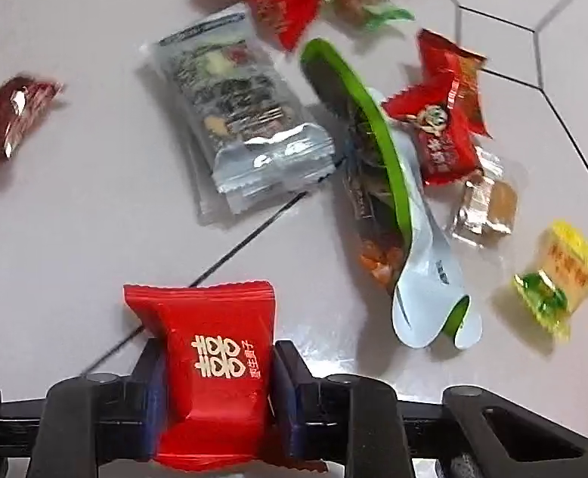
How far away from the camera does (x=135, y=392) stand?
98 mm

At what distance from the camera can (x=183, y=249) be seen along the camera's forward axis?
7.50 inches

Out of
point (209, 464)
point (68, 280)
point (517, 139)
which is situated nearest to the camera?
point (209, 464)

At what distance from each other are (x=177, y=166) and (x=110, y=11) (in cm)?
9.8

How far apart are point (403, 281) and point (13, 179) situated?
0.479 ft

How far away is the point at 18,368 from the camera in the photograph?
0.164 meters

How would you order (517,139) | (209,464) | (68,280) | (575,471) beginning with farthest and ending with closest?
1. (517,139)
2. (68,280)
3. (209,464)
4. (575,471)

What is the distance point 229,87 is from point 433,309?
0.103 m

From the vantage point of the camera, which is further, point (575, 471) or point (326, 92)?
point (326, 92)

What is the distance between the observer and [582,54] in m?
0.268

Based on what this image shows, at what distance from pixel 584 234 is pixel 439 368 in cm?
9.0

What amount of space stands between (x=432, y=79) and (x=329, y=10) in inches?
3.13

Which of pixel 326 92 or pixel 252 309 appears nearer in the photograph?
pixel 252 309

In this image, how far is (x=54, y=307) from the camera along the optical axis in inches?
6.89

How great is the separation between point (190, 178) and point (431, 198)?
0.091 m

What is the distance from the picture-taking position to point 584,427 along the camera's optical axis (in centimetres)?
17.5

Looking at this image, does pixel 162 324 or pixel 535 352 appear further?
pixel 535 352

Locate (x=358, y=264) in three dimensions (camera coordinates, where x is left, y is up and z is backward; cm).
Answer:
(-2.2, -0.9, -19.5)

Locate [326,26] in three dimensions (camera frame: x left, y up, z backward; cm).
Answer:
(-1.7, 9.8, -25.1)

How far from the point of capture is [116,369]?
16.9cm

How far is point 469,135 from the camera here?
0.199 m

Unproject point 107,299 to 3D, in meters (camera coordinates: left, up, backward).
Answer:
(0.061, -0.020, -0.179)

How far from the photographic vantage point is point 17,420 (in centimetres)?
8.2
